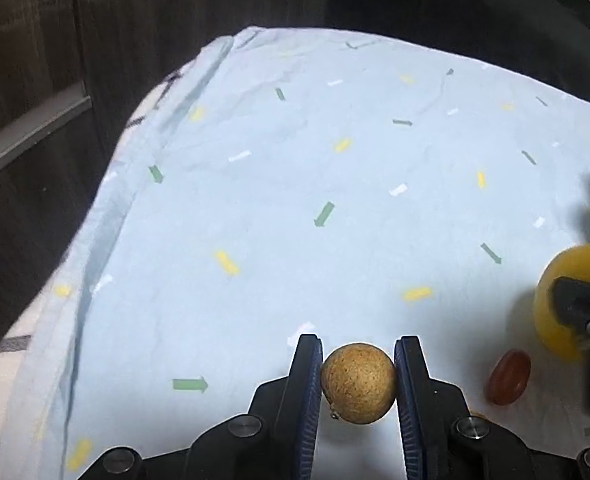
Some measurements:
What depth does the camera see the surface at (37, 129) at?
The camera is 36.0 cm from the surface at (37, 129).
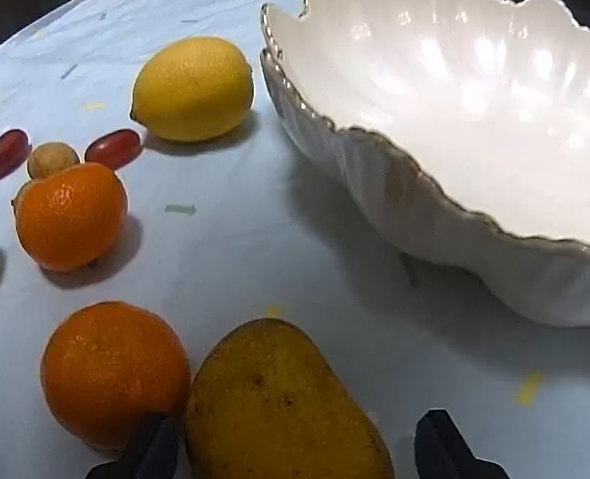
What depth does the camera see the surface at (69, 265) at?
The camera is 16.5 cm from the surface at (69, 265).
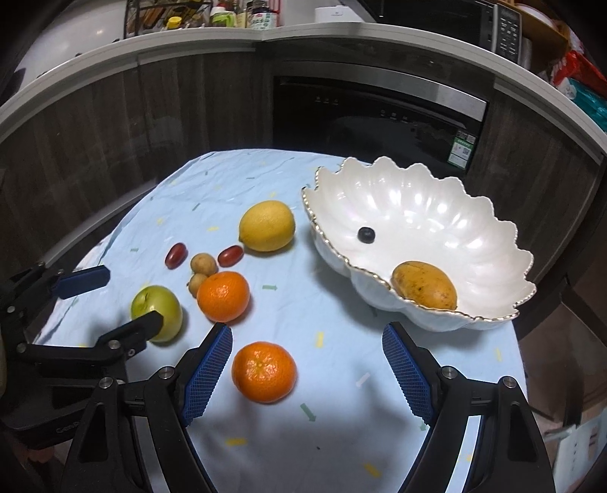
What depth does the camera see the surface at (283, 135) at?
The camera is 67.1 cm from the surface at (283, 135).
